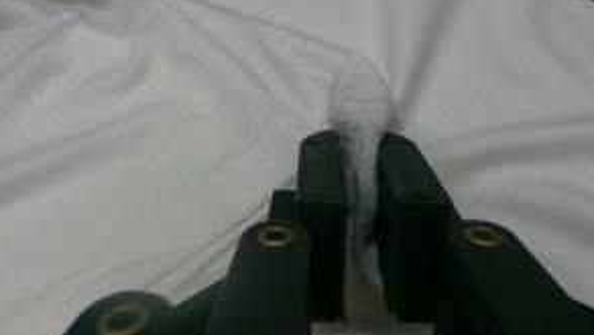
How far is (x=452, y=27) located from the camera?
0.490ft

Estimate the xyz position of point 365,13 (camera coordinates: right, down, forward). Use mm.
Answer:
(25, -57, 158)

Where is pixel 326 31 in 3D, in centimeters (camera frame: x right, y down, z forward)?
(1.1, -4.9, 15.6)

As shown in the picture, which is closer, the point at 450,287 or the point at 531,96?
the point at 450,287

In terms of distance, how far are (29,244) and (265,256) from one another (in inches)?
3.81

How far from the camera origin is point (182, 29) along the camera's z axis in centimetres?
16.5

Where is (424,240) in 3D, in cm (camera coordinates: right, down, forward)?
(2.2, 1.2, 7.5)

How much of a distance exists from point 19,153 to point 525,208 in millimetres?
156

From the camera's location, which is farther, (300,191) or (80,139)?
(80,139)

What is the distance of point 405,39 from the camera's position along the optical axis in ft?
0.490

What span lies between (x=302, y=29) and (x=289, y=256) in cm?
11.0

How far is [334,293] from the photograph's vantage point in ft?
0.269

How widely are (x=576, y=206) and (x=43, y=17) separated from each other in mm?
203

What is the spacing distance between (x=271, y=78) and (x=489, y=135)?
2.82 inches

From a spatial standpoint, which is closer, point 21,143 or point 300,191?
point 300,191

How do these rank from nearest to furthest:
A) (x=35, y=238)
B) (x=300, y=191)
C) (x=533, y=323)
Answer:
(x=533, y=323) < (x=300, y=191) < (x=35, y=238)

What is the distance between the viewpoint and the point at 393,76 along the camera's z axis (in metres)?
0.143

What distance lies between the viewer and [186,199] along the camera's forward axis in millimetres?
131

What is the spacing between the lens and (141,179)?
0.449 feet

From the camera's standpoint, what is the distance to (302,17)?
0.161 metres

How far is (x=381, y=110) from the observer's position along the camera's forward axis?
107mm

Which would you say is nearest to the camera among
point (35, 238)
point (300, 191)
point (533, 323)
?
point (533, 323)

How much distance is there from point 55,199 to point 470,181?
12.3cm
